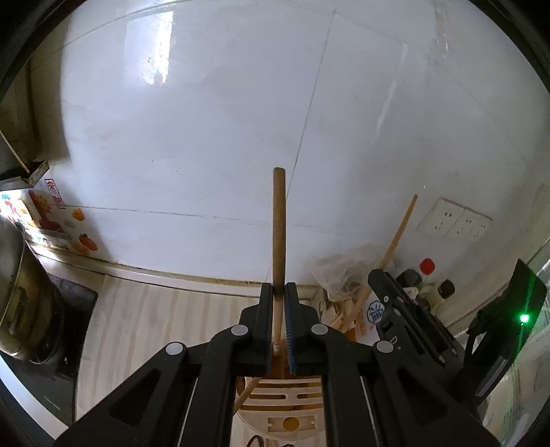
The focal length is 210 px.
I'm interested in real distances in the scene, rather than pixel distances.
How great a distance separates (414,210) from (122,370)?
2.119 ft

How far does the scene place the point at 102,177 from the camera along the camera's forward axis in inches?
8.98

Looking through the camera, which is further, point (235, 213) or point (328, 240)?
point (328, 240)

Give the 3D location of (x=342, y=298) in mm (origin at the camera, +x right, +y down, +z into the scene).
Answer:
(119, 117, 356)

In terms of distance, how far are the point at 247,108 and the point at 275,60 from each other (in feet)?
0.198

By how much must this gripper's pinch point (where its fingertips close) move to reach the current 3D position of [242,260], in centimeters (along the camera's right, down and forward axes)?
(-6.4, 1.4, 25.6)

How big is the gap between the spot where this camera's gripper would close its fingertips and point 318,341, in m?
0.062

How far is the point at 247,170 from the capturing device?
9.81 inches

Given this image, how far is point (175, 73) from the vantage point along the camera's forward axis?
0.148 m

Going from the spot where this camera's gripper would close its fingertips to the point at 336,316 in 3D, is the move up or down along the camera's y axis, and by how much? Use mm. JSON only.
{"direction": "down", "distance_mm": 114}

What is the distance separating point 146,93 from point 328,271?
1.312 ft

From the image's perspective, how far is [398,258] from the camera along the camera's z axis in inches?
15.80

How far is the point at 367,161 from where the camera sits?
0.787 feet

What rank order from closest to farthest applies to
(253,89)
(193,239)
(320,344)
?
(320,344) → (253,89) → (193,239)

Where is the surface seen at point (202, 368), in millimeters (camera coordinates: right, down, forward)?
(-23, 42, 52)

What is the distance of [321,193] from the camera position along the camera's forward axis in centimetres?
27.8

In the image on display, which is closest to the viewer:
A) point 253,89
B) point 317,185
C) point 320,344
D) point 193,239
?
point 320,344

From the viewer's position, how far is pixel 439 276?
19.71 inches

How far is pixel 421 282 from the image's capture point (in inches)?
13.94

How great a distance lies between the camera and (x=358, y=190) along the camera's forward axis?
0.275 meters

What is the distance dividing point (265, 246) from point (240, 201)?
10.3cm

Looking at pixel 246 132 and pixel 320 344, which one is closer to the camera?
pixel 320 344

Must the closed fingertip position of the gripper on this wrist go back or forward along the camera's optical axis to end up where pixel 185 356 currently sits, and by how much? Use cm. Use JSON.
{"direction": "back", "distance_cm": 7.2}

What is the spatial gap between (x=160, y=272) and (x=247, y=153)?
34.8cm

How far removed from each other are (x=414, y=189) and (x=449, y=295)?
0.203 meters

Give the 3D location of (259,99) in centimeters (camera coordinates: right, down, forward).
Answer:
(-1.9, -13.9, 18.4)

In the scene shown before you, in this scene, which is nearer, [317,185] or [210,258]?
[317,185]
